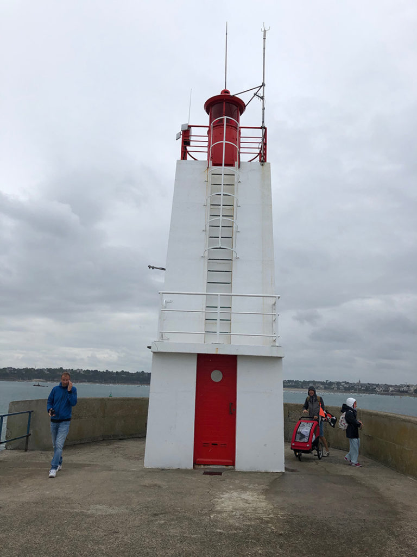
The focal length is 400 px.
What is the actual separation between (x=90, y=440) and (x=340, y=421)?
713 centimetres

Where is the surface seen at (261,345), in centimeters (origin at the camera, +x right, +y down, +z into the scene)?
(120, 151, 913)

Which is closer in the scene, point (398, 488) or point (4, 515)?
point (4, 515)

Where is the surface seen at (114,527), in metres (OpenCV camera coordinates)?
(-1.20, 3.15, 5.13)

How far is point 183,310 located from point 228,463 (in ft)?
11.5

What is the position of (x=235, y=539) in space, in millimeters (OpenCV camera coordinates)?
(329, 3130, 4852)

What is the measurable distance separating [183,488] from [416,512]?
3692 mm

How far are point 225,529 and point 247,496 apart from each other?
166 centimetres

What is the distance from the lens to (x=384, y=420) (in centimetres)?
996

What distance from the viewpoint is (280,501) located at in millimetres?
6461

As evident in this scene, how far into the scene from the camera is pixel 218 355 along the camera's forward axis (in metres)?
9.34

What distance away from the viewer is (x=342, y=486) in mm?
7566

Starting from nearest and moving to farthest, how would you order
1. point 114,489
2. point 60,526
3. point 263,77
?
point 60,526
point 114,489
point 263,77

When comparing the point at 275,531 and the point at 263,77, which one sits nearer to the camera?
the point at 275,531

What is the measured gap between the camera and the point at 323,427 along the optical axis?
12.7 m

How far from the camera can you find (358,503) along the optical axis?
6.46m

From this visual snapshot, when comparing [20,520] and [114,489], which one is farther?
[114,489]

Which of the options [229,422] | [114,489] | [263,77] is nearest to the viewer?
[114,489]

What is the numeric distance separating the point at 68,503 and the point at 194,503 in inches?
74.0

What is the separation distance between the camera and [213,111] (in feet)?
40.3

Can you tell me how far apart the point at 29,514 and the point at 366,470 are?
7135 millimetres

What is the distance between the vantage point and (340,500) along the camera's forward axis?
6.58m

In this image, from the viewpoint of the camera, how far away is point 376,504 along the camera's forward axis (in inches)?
255
